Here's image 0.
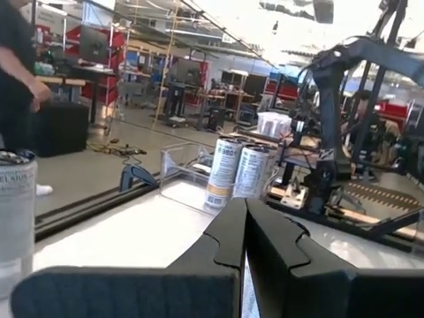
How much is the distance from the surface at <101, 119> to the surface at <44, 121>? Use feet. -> 4.2 feet
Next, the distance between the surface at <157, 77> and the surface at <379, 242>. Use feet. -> 16.1 feet
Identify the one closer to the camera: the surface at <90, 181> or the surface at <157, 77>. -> The surface at <90, 181>
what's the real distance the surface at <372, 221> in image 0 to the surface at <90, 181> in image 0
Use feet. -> 9.4 feet
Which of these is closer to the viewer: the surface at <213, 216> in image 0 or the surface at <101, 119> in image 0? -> The surface at <213, 216> in image 0
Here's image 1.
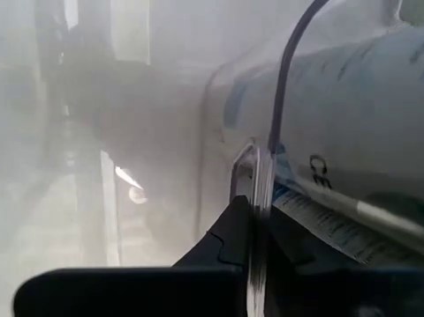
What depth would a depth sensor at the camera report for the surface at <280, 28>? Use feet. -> 0.6 feet
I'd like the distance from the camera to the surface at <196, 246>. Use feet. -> 0.2 feet
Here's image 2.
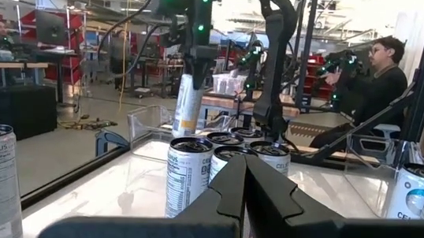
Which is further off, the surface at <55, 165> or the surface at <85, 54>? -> The surface at <85, 54>
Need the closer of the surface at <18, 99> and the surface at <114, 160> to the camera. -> The surface at <114, 160>
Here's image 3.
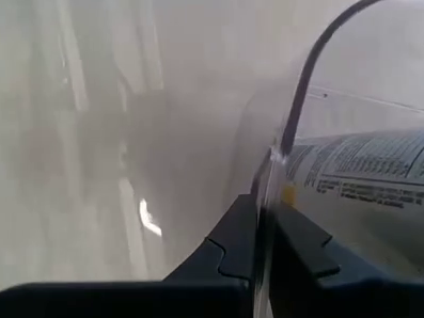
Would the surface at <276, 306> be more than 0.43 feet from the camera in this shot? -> No
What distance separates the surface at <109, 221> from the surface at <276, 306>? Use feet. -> 0.4 feet
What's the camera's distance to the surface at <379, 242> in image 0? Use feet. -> 2.2 feet
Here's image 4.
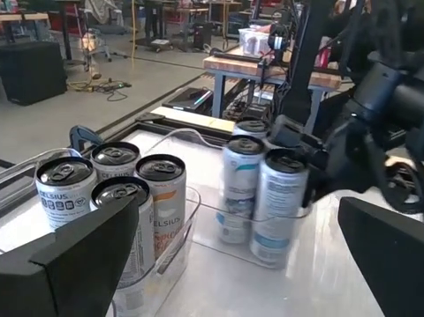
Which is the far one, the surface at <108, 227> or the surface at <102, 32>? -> The surface at <102, 32>
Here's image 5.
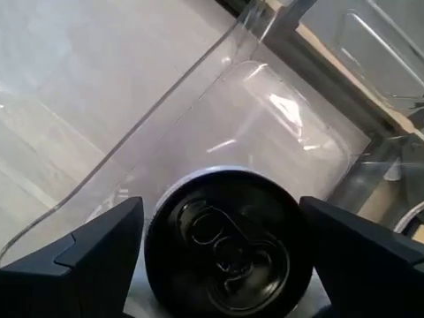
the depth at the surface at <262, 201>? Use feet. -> 0.3 feet
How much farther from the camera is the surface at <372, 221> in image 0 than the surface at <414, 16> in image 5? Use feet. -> 1.4 feet
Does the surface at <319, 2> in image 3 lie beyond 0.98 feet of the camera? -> No
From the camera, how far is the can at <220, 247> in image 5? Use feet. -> 0.3 feet
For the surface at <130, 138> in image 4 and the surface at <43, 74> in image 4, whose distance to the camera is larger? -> The surface at <43, 74> in image 4
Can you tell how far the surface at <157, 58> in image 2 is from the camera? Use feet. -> 16.1 feet
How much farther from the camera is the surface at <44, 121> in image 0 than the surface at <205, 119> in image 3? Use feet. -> 10.6 feet
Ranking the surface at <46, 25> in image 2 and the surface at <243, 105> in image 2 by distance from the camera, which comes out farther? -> The surface at <46, 25> in image 2
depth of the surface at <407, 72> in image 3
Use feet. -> 0.7 feet
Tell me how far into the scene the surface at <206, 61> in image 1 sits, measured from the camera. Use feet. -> 0.6 feet
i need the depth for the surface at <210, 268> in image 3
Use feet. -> 0.2 feet
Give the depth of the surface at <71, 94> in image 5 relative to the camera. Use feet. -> 0.8 feet
